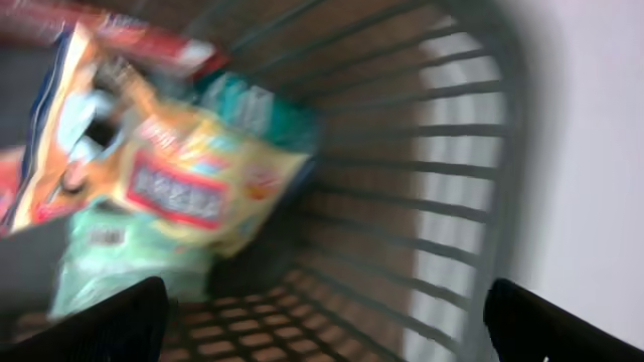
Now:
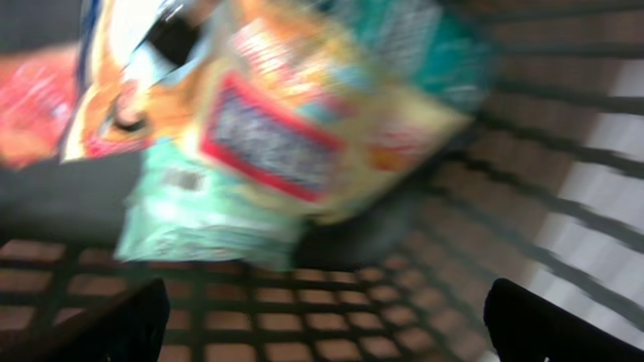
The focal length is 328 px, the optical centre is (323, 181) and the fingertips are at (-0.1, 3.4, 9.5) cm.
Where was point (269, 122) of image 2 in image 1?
[170, 178]
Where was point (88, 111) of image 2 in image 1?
[36, 188]
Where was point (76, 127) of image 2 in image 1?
[25, 202]
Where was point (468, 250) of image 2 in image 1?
[353, 254]
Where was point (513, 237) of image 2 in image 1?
[389, 236]
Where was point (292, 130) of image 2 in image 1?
[188, 181]
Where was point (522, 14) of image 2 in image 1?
[333, 90]
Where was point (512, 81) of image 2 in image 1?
[341, 131]
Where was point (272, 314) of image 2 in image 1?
[208, 344]
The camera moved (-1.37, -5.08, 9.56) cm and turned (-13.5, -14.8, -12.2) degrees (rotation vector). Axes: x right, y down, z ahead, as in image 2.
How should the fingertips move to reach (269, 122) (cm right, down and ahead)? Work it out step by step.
Match in image 1: (170, 178)
Lens distortion: small
With the camera's turn undone = (170, 178) rotated by (13.5, 14.8, 12.2) degrees = (272, 80)
Parallax in y = 80 - 122 = -42 px
Pixels from centre = 80 - 181 = -101 px
Depth = (focal length × move down - pixels from centre × move ahead) / parallax = (328 × (-5.08) - (-101) × 9.56) / (-42) = (-1666.24 - (-965.56)) / (-42) = -700.68 / (-42) = 16.7 cm
Right of the camera = (x - centre x) × depth / focal length = (269 - 323) × 16.7 / 328 = -2.7 cm
Down from the camera = (y - centre y) × depth / focal length = (122 - 181) × 16.7 / 328 = -3.0 cm
Offset = (right, down, depth) - fingertips = (-2.7, -3.0, 16.7) - (-0.1, 3.4, 9.5) = (-2.6, -6.4, 7.2) cm
Is that point where the fingertips would close? no
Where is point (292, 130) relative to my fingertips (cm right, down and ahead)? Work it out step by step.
Match in image 1: (188, 181)
Lens distortion: small
With the camera's turn undone = (188, 181) rotated by (13.5, 14.8, 12.2) degrees = (287, 86)
Parallax in y = 86 - 130 = -44 px
Pixels from centre = 86 - 181 = -95 px
Depth = (focal length × move down - pixels from centre × move ahead) / parallax = (328 × (-5.08) - (-95) × 9.56) / (-44) = (-1666.24 - (-908.2)) / (-44) = -758.04 / (-44) = 17.2 cm
Right of the camera = (x - centre x) × depth / focal length = (292 - 323) × 17.2 / 328 = -1.6 cm
Down from the camera = (y - centre y) × depth / focal length = (130 - 181) × 17.2 / 328 = -2.7 cm
Offset = (right, down, depth) - fingertips = (-1.6, -2.7, 17.2) - (-0.1, 3.4, 9.5) = (-1.5, -6.1, 7.7) cm
Is that point where the fingertips would close? no
